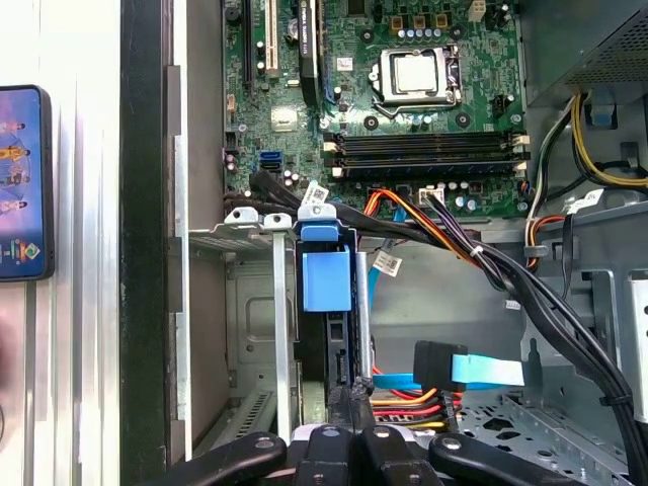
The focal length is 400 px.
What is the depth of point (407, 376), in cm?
21.3
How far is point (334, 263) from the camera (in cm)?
17.8
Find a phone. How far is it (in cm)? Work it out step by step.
Pixel: (25, 106)
Edges: (27, 85), (27, 279)
Size in pixels = 279 - 85 = 194 px
Physical size ~ 16.4 cm
Distance = focal length * physical size / size in pixels = 400 * 16.4 / 194 = 33.8 cm
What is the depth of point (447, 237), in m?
0.263
